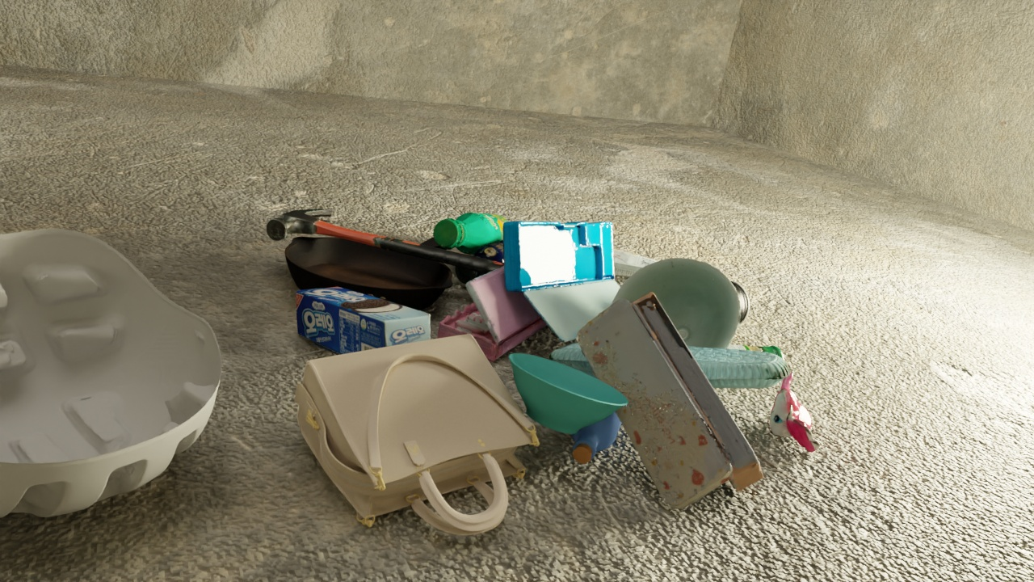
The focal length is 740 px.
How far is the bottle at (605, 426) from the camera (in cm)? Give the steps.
Edges: (625, 398), (575, 461)
Actual size ≈ 8.2 cm
Size in pixels = √((625 − 575)² + (461 − 398)²) = 80 px
Distance = focal length × actual size / size in pixels = 740 × 8.2 / 80 = 75.8 cm
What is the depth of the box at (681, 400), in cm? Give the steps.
Edges: (612, 303), (716, 487)
Actual size ≈ 21.5 cm
Size in pixels = √((716 − 612)² + (487 − 303)²) = 211 px
Distance = focal length × actual size / size in pixels = 740 × 21.5 / 211 = 75.4 cm
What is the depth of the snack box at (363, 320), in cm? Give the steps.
Edges: (296, 320), (430, 320)
Actual size ≈ 14.8 cm
Size in pixels = 430 − 296 = 134 px
Distance = focal length × actual size / size in pixels = 740 × 14.8 / 134 = 81.7 cm
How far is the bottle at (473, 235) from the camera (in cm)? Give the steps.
Edges: (433, 233), (502, 233)
Actual size ≈ 11.2 cm
Size in pixels = 502 − 433 = 69 px
Distance = focal length × actual size / size in pixels = 740 × 11.2 / 69 = 120.1 cm
